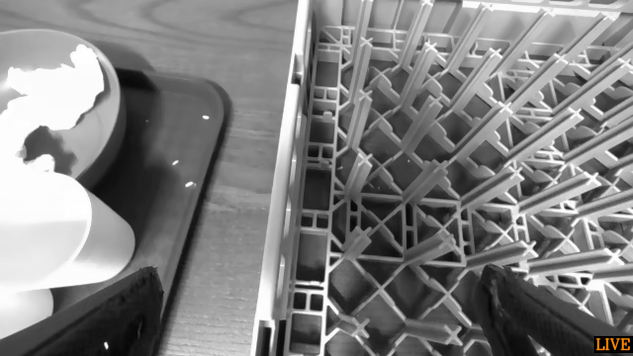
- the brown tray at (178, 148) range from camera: 32 cm.
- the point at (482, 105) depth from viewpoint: 34 cm.
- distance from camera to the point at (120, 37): 38 cm.
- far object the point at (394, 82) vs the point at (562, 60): The point at (394, 82).
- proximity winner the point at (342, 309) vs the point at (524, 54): The point at (342, 309).
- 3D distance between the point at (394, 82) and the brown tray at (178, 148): 24 cm.
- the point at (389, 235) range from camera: 27 cm.
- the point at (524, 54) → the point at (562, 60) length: 11 cm.
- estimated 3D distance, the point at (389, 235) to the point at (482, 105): 18 cm.
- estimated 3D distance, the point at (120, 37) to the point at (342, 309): 39 cm.
